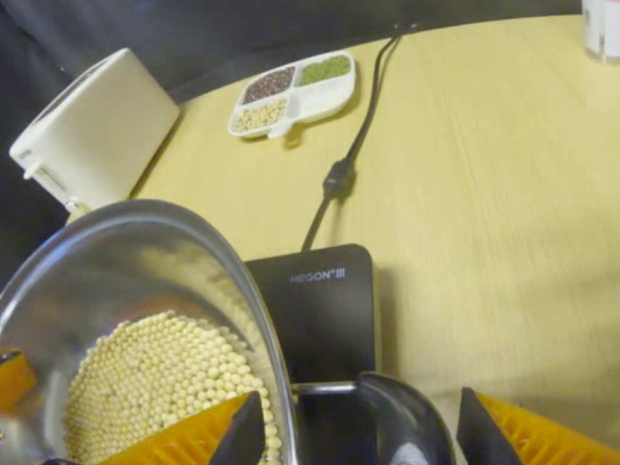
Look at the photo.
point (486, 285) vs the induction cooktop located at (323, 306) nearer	the induction cooktop located at (323, 306)
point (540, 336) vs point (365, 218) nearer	point (540, 336)
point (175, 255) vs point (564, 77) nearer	point (175, 255)
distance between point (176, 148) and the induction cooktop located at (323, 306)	0.368 m
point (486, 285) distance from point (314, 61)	0.386 m
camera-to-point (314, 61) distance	0.450 m
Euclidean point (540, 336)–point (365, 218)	0.155 m
